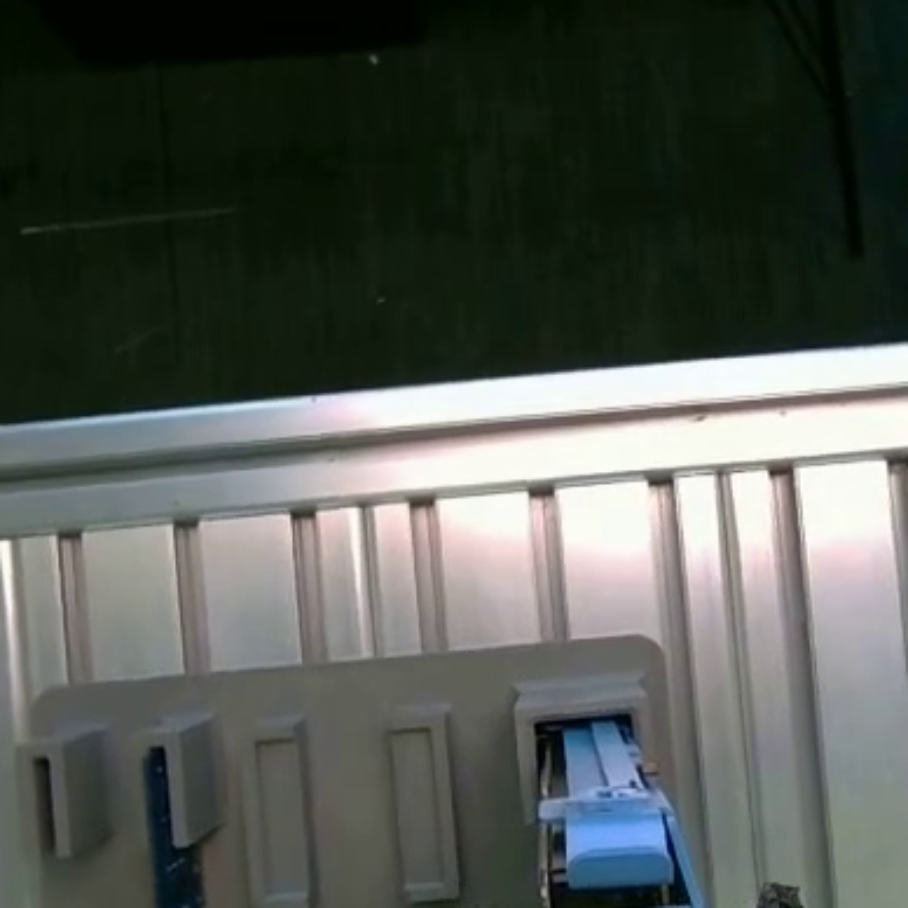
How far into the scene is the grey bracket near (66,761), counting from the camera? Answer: 27.7 cm.
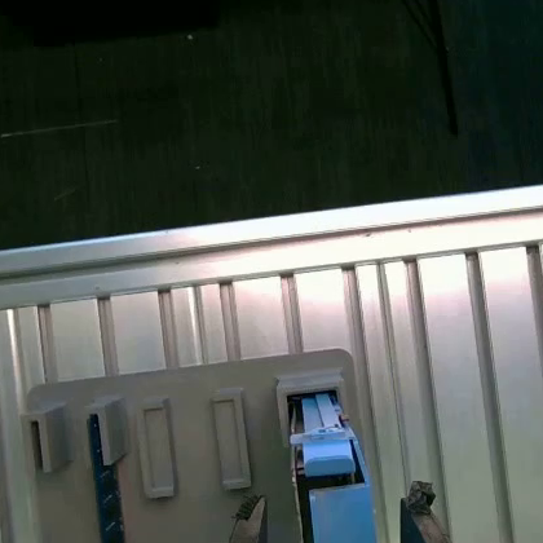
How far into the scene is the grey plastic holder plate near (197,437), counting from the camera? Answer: 31.6 cm.
